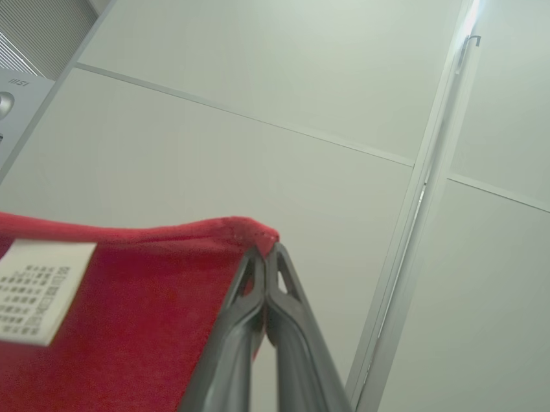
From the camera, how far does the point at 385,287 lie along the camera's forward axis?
0.66 m

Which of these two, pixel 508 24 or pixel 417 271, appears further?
pixel 508 24

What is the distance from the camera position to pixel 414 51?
85.9cm

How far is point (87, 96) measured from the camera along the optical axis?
832 mm

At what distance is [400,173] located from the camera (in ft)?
2.43

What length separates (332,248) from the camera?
2.260 ft

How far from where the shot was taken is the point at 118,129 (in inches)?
31.40

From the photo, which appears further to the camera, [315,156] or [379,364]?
[315,156]

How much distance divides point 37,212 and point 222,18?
2.302ft

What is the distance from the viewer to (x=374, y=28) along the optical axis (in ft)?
2.91

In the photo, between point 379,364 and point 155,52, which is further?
point 155,52

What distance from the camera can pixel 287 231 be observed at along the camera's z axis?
70.0 centimetres

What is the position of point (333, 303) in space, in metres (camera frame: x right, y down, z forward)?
(0.119, 0.201, 0.653)

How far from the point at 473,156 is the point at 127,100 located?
0.85 m

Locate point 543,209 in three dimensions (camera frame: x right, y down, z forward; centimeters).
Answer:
(57.6, 0.7, 69.6)

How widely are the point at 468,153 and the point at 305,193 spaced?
0.39 meters

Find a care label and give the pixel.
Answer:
[19,291]

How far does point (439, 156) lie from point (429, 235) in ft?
0.64
